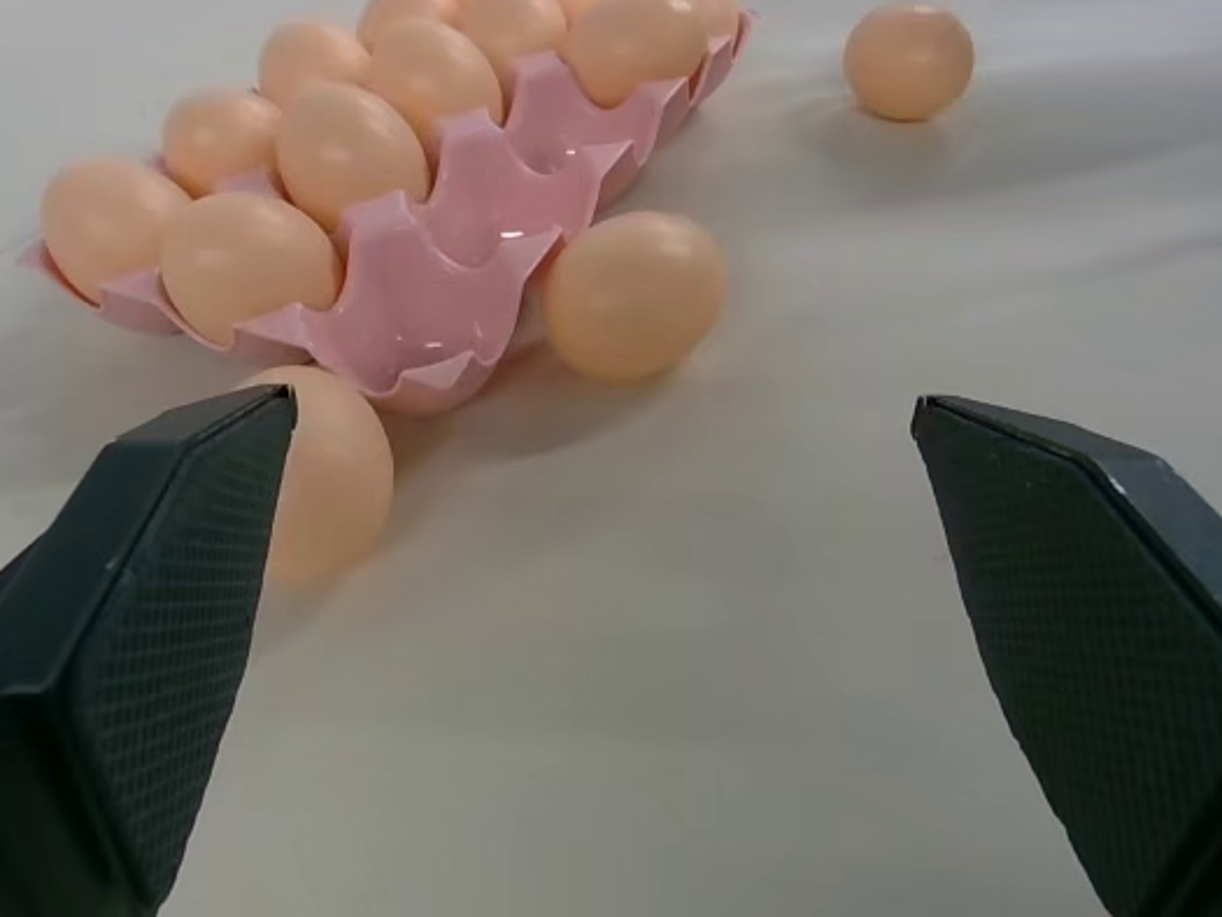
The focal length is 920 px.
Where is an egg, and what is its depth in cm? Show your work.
Position in the image: (105, 208)
Edge pixels: (57, 268), (154, 171)
Apparent span = √((154 - 57)² + (268 - 171)²) = 137 px
Physical span ≈ 3.4 cm
Depth = focal length × physical span / apparent span = 920 × 3.4 / 137 = 22.8 cm
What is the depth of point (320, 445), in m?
0.17
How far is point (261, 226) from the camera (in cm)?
21.0
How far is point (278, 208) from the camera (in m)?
0.22
